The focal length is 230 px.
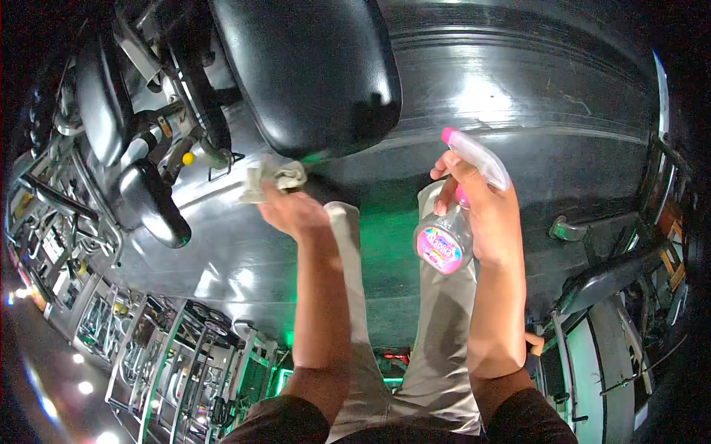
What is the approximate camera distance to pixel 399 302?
1453 millimetres

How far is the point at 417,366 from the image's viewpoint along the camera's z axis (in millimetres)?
448

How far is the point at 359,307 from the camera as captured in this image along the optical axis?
61.2 cm

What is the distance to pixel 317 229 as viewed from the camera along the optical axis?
1.107 ft

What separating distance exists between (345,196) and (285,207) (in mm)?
592

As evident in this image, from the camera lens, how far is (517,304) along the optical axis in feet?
0.697

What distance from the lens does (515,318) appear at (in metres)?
0.220

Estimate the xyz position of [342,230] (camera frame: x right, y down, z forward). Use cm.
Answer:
(-3.8, -1.0, 77.6)

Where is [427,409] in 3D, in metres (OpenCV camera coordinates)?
(0.160, 0.384, 0.364)

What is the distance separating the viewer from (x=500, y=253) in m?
0.190

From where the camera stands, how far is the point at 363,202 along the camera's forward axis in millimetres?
931

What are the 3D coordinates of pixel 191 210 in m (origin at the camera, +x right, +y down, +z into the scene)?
(-0.984, -0.141, 1.120)

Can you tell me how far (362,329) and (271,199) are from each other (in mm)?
416

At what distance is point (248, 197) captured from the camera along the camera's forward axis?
1.196 ft
